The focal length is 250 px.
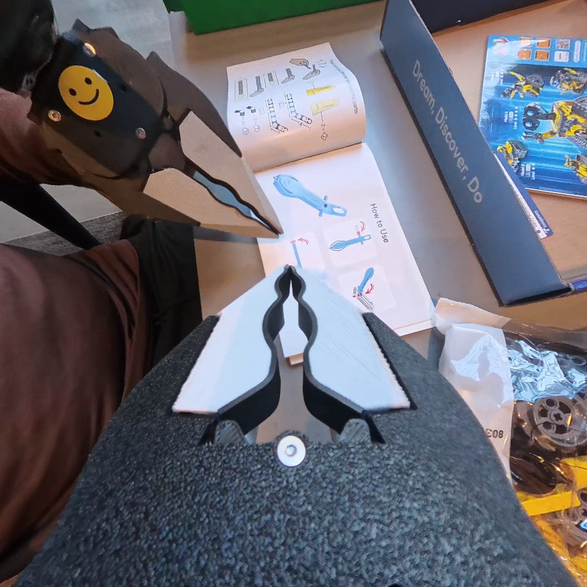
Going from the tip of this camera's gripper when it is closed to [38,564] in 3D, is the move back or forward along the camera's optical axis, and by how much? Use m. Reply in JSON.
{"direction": "back", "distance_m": 0.112}

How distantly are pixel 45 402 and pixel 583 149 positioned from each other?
1.772 feet

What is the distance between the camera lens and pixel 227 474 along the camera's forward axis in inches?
1.88

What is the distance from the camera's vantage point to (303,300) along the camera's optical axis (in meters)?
0.105

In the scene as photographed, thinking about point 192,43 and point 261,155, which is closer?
point 261,155

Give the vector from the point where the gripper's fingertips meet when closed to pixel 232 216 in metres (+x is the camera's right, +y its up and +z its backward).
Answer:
(-0.046, 0.044, -0.034)

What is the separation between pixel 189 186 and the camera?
0.567 feet

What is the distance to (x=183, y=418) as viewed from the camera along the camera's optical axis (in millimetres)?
62

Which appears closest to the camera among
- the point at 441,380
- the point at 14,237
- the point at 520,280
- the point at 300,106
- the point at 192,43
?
the point at 441,380

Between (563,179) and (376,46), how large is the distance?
0.801 ft

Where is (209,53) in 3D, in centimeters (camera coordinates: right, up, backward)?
(-10.6, 30.1, -30.9)

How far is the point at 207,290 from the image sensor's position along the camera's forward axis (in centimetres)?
23.5

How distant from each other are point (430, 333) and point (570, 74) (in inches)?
11.81

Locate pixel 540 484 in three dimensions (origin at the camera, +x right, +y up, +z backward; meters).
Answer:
(0.145, -0.112, -0.144)

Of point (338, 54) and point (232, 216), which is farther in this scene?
point (338, 54)

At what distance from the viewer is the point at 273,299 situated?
105mm

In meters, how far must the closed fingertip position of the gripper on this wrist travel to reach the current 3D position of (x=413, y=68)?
0.245

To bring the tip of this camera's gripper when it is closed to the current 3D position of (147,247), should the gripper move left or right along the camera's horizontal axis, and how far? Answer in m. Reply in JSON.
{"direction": "left", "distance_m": 0.210}

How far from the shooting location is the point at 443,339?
205mm

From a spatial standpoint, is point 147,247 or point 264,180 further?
point 147,247

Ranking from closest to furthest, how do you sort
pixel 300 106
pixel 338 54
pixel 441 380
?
pixel 441 380, pixel 300 106, pixel 338 54

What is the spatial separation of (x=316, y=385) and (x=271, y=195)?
219 mm

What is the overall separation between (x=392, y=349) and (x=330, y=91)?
0.834ft

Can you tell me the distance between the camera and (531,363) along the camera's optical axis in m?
0.163

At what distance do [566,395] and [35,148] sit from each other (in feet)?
1.461

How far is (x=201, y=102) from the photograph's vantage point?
0.525ft

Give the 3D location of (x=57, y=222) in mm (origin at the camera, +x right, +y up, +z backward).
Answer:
(-416, 125, -435)
